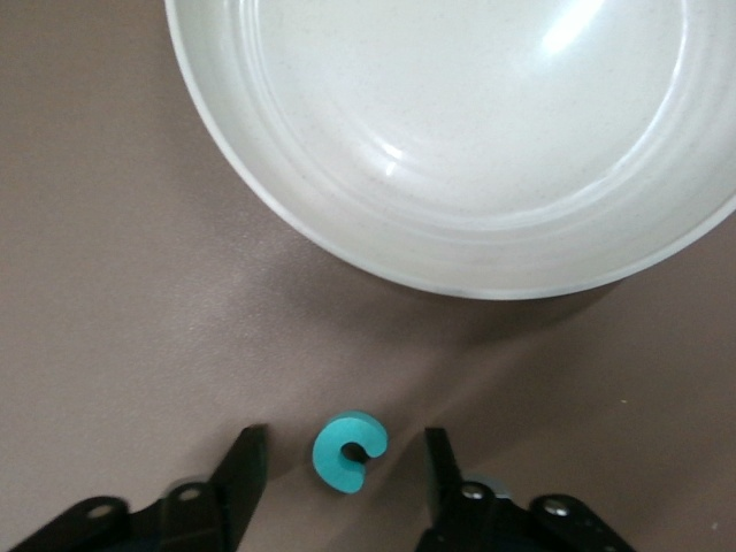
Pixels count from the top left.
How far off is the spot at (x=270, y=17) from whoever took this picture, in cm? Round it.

15 cm

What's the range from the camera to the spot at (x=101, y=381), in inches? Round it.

6 in

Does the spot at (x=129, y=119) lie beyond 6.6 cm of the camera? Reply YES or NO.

YES

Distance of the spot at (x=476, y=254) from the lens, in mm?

149 mm

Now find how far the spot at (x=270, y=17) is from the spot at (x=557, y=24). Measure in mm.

100 mm

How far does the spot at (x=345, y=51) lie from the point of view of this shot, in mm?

153 mm

